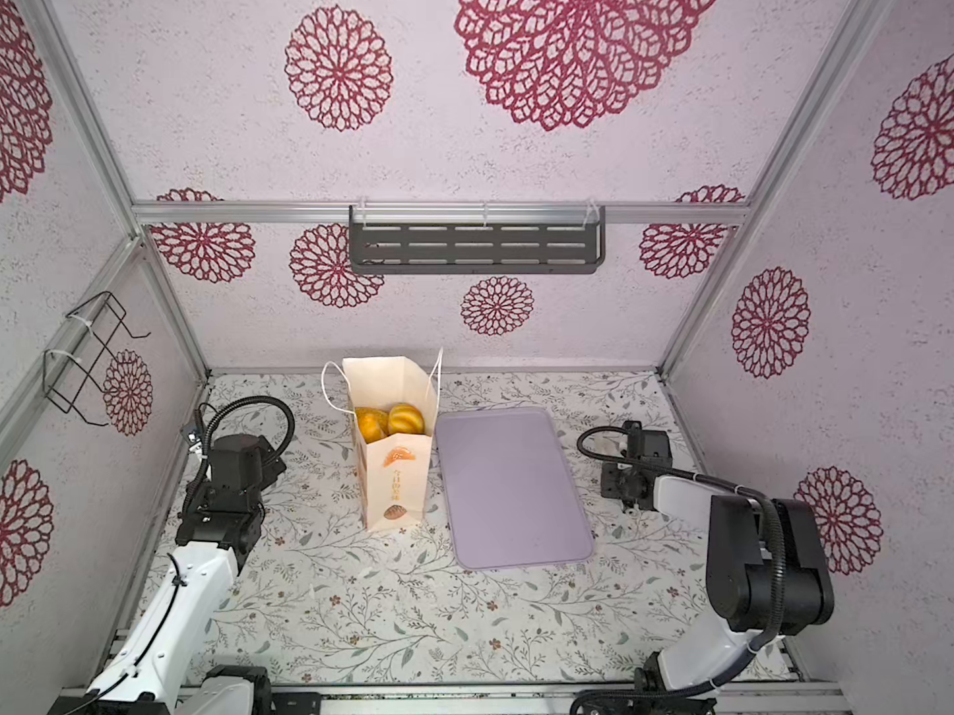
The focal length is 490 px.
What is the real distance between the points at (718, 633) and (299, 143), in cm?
95.6
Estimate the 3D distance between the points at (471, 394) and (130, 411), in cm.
73.9
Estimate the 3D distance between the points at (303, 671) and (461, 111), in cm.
96.7
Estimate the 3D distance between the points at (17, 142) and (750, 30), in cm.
109.2
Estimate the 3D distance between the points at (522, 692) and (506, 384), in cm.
67.8
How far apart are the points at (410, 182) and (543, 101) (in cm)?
26.0
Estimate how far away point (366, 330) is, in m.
1.190
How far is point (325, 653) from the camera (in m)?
0.821
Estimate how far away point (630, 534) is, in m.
0.961
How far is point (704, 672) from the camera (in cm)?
59.3
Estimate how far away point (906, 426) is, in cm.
68.0
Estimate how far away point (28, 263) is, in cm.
71.6
